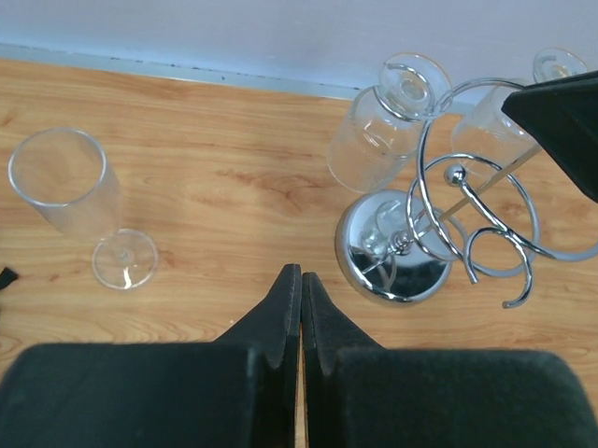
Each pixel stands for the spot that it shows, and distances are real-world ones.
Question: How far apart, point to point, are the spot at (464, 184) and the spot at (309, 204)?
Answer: 10.7 inches

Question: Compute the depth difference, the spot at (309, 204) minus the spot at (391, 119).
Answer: 7.9 inches

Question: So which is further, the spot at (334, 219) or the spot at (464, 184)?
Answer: the spot at (334, 219)

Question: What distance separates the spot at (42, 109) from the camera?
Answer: 18.6 inches

